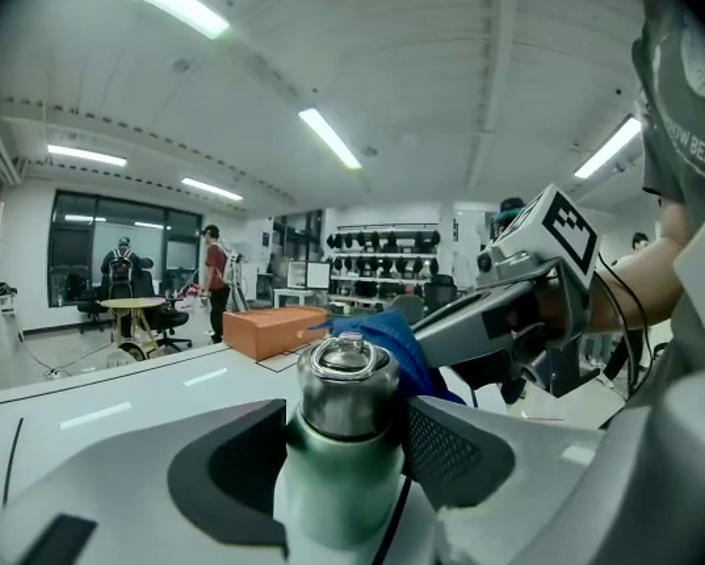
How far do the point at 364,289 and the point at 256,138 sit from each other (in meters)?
2.943

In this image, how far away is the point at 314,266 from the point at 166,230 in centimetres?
379.1

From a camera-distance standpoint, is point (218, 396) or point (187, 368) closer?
point (218, 396)

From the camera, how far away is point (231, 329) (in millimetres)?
411

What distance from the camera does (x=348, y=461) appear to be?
2.60 inches

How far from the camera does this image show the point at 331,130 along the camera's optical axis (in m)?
1.840

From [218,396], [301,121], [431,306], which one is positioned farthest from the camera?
[431,306]

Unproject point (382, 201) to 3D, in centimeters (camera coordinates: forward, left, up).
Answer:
(408.0, -64.0, 172.0)

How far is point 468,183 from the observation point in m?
3.085

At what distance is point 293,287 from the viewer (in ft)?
10.642

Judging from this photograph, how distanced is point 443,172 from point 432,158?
0.479 metres

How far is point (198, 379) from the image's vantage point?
0.261 m

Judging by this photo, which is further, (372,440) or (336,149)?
(336,149)

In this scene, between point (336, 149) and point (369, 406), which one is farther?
point (336, 149)

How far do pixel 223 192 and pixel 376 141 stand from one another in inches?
111.05

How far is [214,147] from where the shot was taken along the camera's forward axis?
2382 mm

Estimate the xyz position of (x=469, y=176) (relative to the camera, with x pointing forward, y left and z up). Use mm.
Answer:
(2905, -1952, 1802)

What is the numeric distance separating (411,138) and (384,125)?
1.421 feet

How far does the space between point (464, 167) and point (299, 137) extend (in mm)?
2521

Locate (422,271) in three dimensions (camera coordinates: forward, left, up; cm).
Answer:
(314.2, -112.8, 18.9)

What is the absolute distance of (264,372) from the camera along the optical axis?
326 millimetres

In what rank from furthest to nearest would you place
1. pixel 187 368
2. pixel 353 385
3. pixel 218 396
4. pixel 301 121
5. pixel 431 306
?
pixel 431 306
pixel 301 121
pixel 187 368
pixel 218 396
pixel 353 385

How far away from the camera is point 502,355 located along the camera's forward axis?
13.9cm
